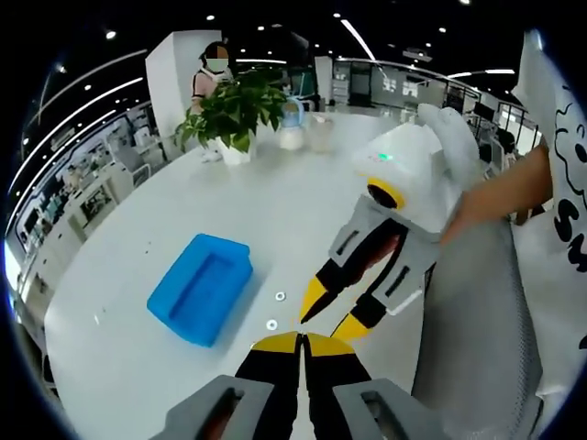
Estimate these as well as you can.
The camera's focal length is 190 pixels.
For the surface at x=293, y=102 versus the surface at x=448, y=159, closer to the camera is the surface at x=448, y=159.
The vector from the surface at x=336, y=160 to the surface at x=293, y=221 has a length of thirty-three centimetres.
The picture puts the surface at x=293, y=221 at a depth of forty-one centimetres.
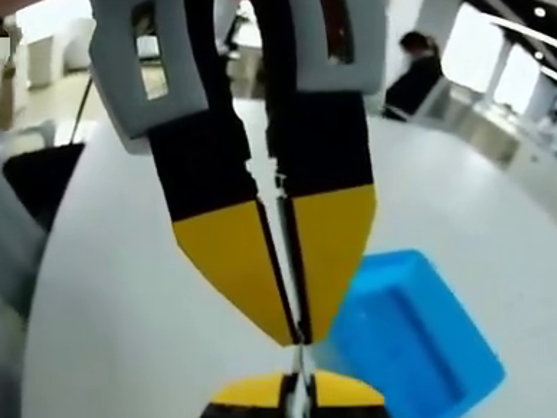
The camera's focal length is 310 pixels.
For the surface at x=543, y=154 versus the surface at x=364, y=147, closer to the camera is the surface at x=364, y=147.
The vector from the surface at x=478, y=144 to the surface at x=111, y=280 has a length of two hundred seventy-six centimetres.
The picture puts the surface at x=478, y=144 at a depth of two hundred eighteen centimetres.
